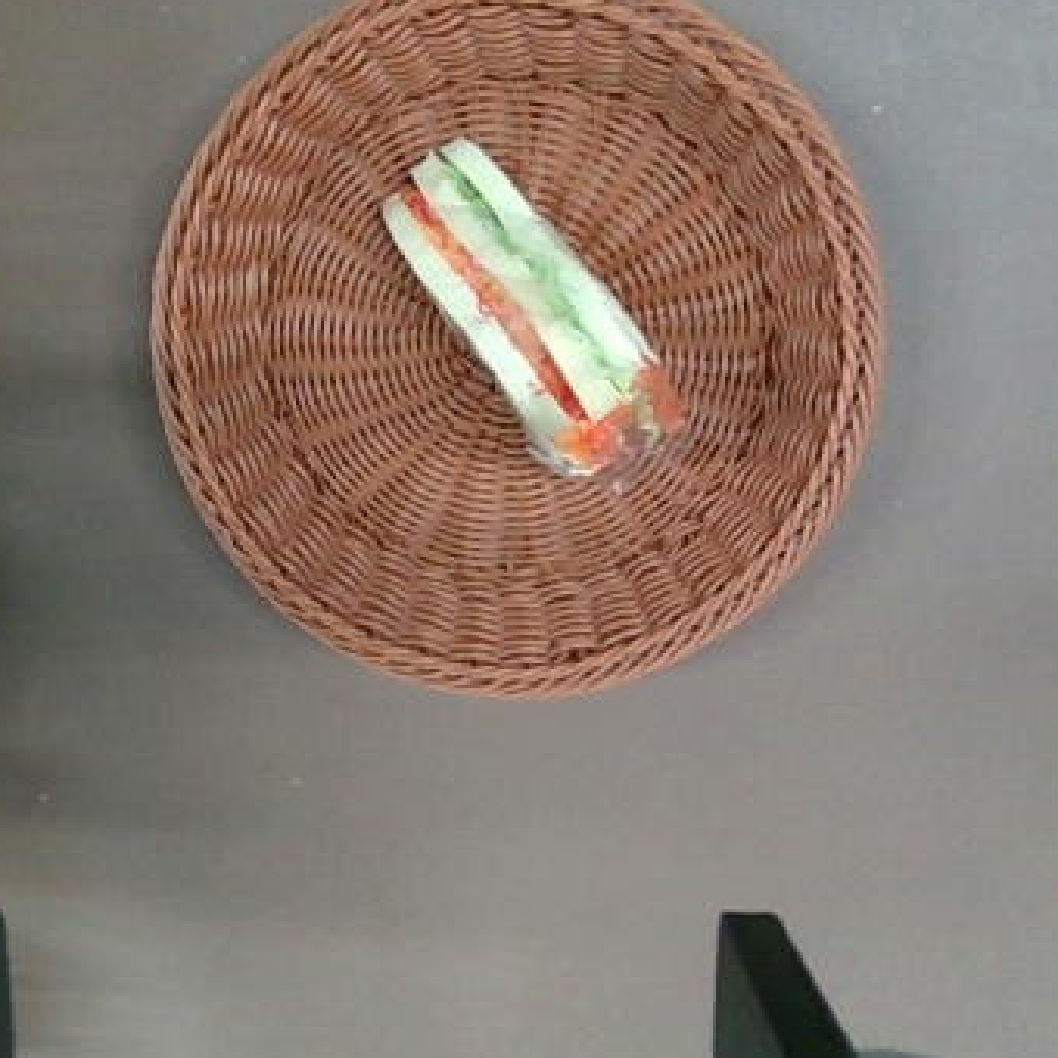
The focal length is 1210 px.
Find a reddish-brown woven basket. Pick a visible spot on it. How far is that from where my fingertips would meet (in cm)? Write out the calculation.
Where the fingertips would meet: pixel (373, 932), depth ≈ 16.3 cm
Reddish-brown woven basket: pixel (353, 458), depth ≈ 54.4 cm
Forward = object depth - fingertip depth = 54.4 - 16.3 = 38.1 cm
Right of the fingertips ≈ -3.7 cm
Down from the fingertips ≈ -9.1 cm
Distance = √(forward² + right² + down²) = √(38.1² + (-3.7)² + (-9.1)²) = 39.3 cm
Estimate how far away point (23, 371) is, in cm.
56.2
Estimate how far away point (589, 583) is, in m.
0.542
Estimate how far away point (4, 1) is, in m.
0.515
